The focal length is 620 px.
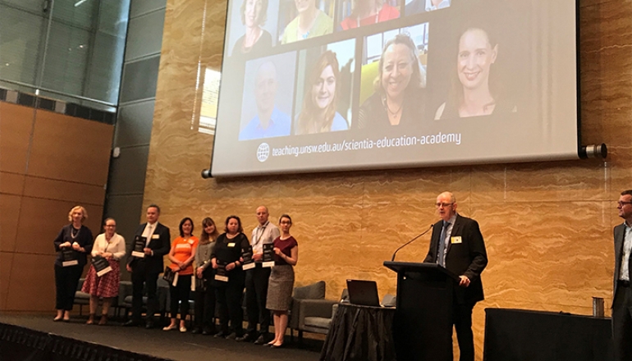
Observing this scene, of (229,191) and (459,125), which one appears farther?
(229,191)

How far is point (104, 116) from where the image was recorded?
10391 millimetres

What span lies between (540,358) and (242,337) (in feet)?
10.4

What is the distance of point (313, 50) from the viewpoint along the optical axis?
761 centimetres

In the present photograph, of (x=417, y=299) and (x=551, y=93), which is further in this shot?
(x=551, y=93)

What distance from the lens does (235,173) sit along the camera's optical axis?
26.7 ft

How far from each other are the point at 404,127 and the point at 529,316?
2839mm

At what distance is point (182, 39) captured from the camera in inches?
378

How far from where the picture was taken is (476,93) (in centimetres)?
607

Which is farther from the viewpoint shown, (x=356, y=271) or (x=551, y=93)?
(x=356, y=271)

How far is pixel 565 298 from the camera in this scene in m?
5.56

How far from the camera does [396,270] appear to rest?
416cm

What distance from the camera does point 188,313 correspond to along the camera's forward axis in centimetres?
722

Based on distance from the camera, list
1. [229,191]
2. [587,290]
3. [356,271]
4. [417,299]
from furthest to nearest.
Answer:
[229,191] → [356,271] → [587,290] → [417,299]

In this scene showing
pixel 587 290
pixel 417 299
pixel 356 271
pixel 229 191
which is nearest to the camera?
pixel 417 299

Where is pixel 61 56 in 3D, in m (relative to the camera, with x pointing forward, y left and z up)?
(10.02, 4.09, 2.00)

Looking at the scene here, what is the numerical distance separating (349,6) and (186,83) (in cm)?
316

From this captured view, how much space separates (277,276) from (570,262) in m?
2.67

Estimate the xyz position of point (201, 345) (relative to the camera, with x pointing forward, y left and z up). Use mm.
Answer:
(5613, 1030, -1488)

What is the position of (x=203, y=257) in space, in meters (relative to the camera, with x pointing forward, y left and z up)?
(6.68, 1.20, -0.82)

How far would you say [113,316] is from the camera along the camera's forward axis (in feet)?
27.8

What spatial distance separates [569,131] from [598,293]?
142 centimetres

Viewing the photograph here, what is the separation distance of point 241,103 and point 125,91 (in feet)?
10.5
